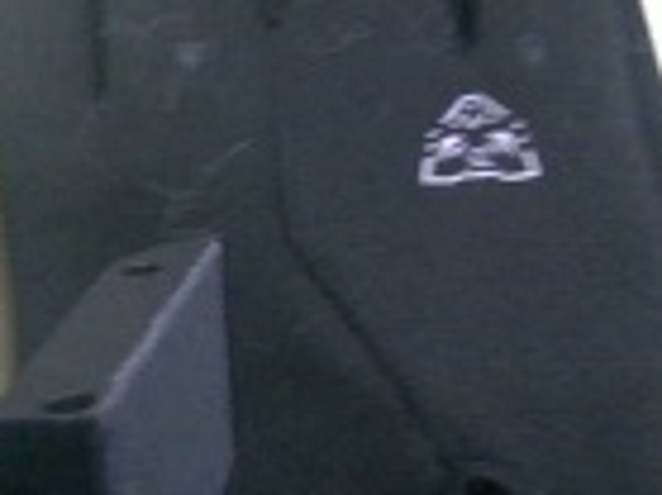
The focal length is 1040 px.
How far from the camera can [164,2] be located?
15.1cm

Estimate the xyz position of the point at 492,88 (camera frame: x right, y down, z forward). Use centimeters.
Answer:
(2.2, -2.1, 14.0)

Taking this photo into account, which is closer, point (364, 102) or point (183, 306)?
point (183, 306)

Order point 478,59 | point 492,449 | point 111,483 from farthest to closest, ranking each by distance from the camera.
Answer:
point 478,59 > point 492,449 > point 111,483

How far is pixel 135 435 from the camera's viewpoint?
82 mm

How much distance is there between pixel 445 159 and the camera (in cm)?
13.6

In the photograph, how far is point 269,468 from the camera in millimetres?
124

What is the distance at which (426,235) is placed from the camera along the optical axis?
0.132 m

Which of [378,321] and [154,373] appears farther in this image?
[378,321]

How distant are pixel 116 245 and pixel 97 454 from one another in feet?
0.220

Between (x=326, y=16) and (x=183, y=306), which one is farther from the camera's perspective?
(x=326, y=16)

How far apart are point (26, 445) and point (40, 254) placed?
0.073m

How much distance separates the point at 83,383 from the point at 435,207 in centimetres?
6.4

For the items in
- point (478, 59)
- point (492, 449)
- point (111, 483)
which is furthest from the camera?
point (478, 59)

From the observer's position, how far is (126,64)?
0.484 ft

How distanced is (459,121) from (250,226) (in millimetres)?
31

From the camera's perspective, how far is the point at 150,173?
141 mm

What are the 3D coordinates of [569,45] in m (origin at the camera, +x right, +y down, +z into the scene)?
(0.033, -0.028, 0.142)

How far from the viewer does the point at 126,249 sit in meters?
0.139

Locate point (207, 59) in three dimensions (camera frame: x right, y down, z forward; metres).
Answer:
(-0.016, -0.025, 0.146)

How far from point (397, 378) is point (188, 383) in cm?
3.7

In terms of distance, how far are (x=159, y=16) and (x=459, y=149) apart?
4.6 cm

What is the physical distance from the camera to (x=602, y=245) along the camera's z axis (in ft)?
0.430
